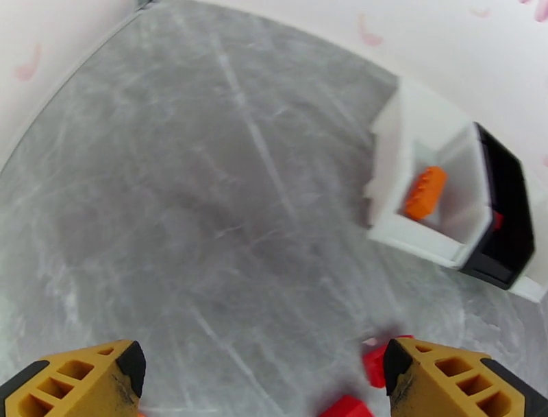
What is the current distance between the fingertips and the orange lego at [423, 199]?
The gap is 0.240 m.

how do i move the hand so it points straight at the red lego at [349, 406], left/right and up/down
You'd go 0.068 m right and 0.143 m down.

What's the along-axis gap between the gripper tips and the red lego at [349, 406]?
The red lego at [349, 406] is 0.039 m ahead.

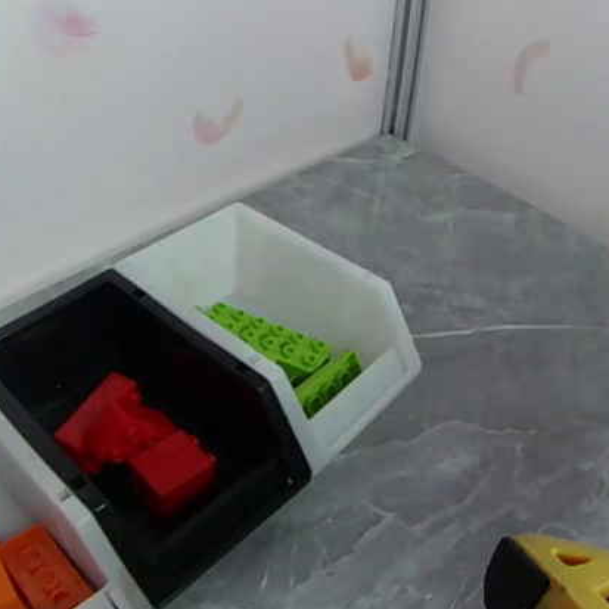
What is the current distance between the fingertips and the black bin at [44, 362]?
The gap is 0.320 m.

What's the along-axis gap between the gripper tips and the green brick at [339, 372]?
The green brick at [339, 372] is 0.278 m ahead.

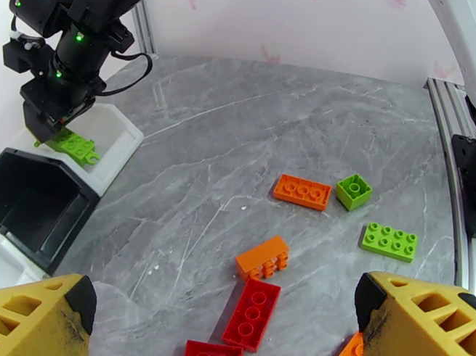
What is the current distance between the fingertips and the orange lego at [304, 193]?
The gap is 0.266 m.

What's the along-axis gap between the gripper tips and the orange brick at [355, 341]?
The orange brick at [355, 341] is 0.043 m ahead.

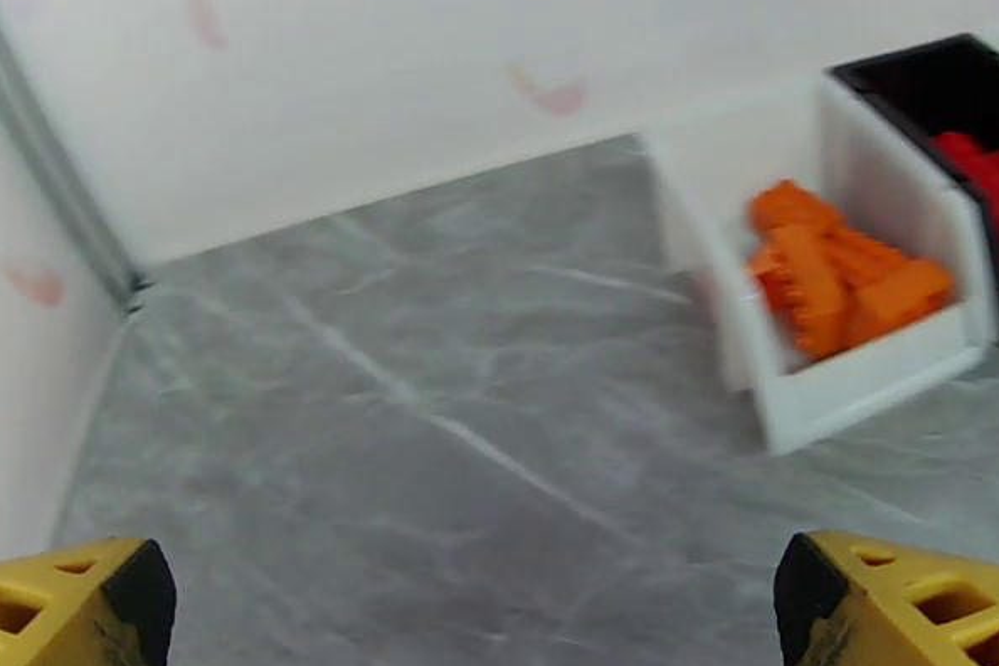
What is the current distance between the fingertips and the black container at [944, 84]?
The gap is 0.414 m.

